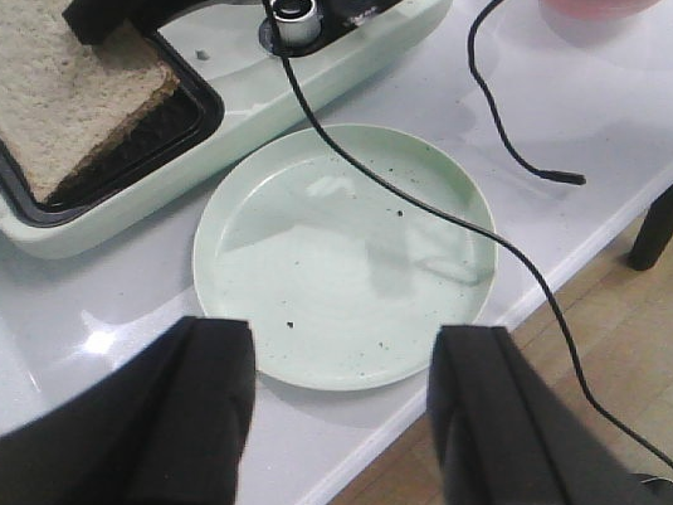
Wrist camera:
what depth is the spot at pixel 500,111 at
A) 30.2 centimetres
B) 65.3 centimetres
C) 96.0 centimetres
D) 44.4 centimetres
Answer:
D
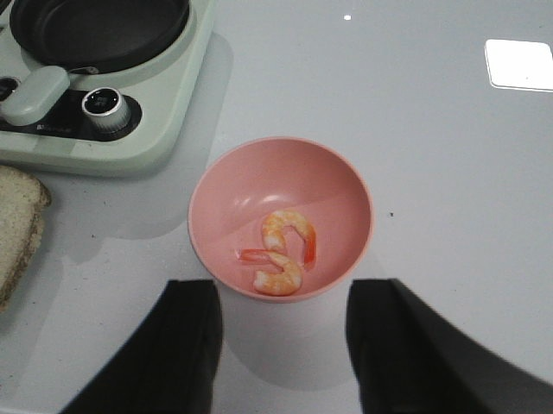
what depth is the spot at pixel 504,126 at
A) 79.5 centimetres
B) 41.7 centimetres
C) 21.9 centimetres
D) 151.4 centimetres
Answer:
B
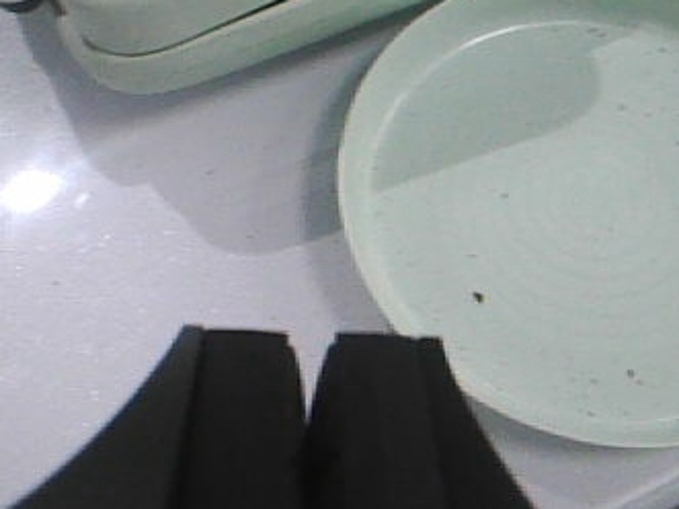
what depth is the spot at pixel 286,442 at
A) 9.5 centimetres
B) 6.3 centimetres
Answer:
A
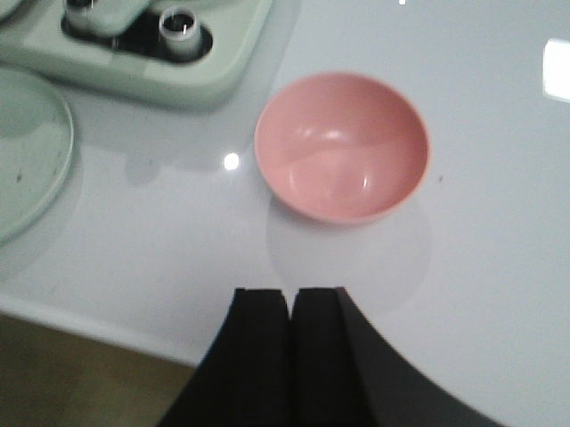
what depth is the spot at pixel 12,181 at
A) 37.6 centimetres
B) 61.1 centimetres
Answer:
A
